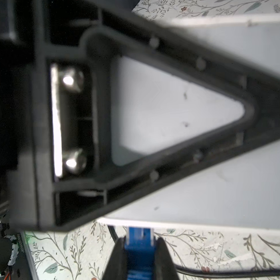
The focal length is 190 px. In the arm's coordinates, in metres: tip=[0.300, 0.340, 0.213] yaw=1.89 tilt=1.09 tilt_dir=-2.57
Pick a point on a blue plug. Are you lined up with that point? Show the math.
Blue plug: pixel (138, 256)
Spot straight below the gripper: (139, 248)
Error right in the picture ~ 0.008 m
Error up in the picture ~ -0.004 m
Picture right, in the arm's axes = (cos(yaw), sin(yaw)) = (cos(1.89), sin(1.89)) = (-0.314, 0.949)
Picture up, in the arm's axes = (-sin(yaw), cos(yaw)) = (-0.949, -0.314)
Move = error right * picture right + error up * picture up = 0.008 * (-0.314, 0.949) + (-0.004) * (-0.949, -0.314) = (0.001, 0.009) m
New position = tip + move = (0.300, 0.340) + (0.001, 0.009) = (0.301, 0.349) m
Distance to move = sqrt(0.001**2 + 0.009**2) = 0.009 m
Lined up (within 0.02 m)? 0.009 < 0.02, so yes
